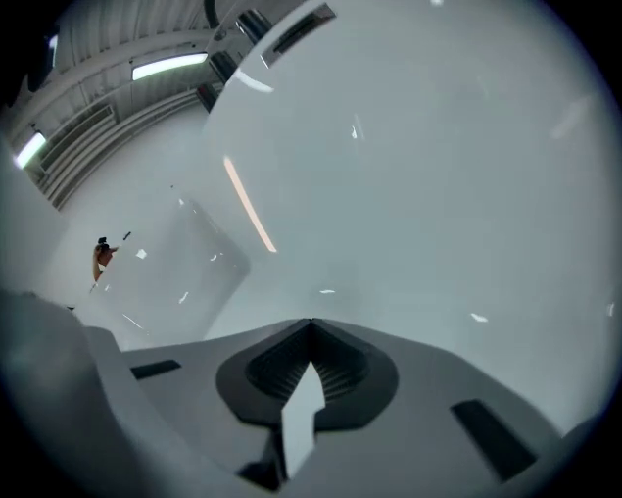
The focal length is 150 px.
| lens-to-spot at pixel [227, 313] distance | 416mm |
| measured distance the spot at pixel [198, 335] to the spot at pixel [241, 283] | 245mm |
| depth of the spot at pixel [210, 302] | 449mm |
| camera-to-spot at pixel [198, 335] distance | 396mm |
| the spot at pixel [249, 269] observed depth | 497mm |
